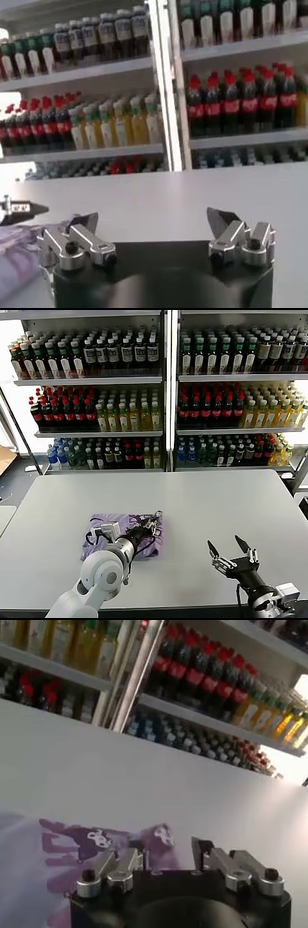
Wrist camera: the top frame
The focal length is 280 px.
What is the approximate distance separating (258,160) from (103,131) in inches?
28.45

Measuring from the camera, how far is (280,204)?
1.590 ft

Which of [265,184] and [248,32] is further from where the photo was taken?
[248,32]

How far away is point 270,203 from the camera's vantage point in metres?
0.49

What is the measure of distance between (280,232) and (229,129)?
0.78m

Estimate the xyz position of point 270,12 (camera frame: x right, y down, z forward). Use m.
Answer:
(0.423, -0.514, 1.017)

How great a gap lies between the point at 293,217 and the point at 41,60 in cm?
121.4

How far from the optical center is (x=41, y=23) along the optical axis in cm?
149.9

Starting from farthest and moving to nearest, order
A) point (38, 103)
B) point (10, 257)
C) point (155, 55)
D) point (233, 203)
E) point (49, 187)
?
1. point (38, 103)
2. point (155, 55)
3. point (49, 187)
4. point (233, 203)
5. point (10, 257)

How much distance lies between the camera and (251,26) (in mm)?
1048

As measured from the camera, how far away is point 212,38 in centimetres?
108.8

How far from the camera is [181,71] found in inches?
43.56

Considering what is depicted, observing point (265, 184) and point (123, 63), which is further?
point (123, 63)

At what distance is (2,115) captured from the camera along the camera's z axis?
1.37 m

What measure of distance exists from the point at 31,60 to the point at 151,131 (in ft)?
2.09

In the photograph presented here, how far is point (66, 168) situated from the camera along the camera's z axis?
154.6 centimetres

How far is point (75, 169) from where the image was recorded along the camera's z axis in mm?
1509

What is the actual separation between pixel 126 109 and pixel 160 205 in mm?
775

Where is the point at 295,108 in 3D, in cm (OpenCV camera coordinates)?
(54.8, -17.6, 108.5)

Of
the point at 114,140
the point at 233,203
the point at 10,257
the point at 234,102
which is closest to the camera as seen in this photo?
the point at 10,257

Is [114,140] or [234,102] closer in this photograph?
[234,102]

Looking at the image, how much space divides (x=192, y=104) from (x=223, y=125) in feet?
0.52

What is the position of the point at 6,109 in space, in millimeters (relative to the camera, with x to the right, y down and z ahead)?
(-759, -231, 1409)
